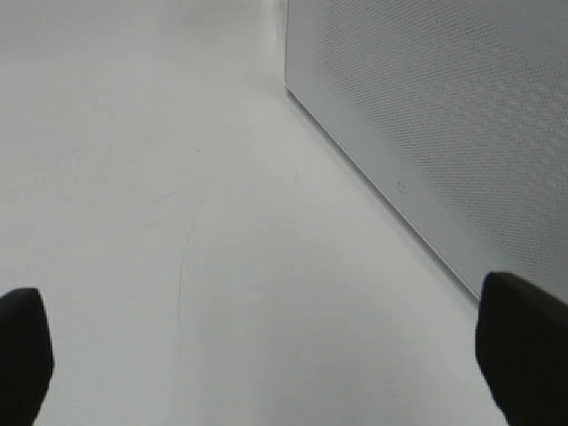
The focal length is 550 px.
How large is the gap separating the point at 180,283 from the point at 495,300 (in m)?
0.320

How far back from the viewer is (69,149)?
49.6cm

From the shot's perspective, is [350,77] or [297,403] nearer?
[297,403]

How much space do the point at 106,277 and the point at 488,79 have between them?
295 mm

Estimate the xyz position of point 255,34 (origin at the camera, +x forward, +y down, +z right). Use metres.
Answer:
(0.615, -0.202, -0.032)

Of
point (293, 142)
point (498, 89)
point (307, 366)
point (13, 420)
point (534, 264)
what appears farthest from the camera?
point (293, 142)

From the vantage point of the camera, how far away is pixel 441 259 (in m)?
0.430

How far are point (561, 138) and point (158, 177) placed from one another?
1.032 feet

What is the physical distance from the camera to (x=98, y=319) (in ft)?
1.280

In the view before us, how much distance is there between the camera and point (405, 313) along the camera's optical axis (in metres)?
0.399

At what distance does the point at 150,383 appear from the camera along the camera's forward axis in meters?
0.363

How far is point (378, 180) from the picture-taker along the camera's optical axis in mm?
463

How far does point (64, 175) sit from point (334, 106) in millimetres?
244

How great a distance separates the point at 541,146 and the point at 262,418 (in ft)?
0.752

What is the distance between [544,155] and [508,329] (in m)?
0.219

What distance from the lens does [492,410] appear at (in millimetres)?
359

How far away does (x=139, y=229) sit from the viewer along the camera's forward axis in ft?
1.448

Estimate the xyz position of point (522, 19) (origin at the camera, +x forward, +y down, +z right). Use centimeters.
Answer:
(28.1, -9.8, 12.0)

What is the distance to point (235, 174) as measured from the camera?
48.1 cm

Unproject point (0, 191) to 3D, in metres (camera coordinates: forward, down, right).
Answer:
(0.464, -0.019, -0.242)

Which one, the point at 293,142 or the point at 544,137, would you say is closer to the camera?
the point at 544,137

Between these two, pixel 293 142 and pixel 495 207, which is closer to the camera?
pixel 495 207

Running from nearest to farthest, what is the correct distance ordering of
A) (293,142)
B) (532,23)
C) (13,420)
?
1. (13,420)
2. (532,23)
3. (293,142)
